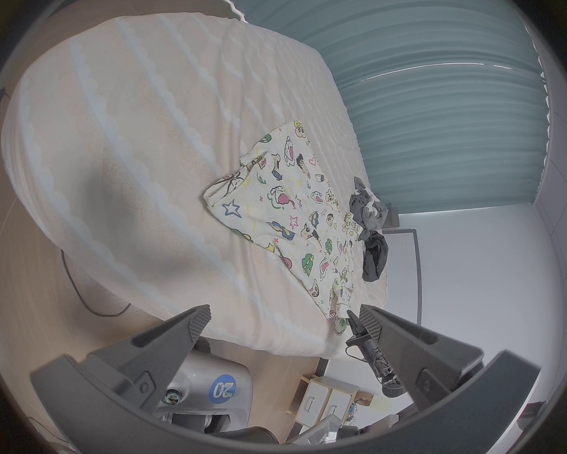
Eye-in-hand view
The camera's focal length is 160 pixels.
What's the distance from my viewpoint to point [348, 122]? The camera is 93.6 centimetres from point [348, 122].
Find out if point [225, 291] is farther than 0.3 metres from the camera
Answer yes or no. No
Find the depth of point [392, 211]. It's 181.0 centimetres away.
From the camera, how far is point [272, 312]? Estimated at 23.8 centimetres.
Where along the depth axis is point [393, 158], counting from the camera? I'd estimate 133.4 centimetres.
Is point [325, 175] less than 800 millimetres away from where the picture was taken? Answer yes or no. Yes
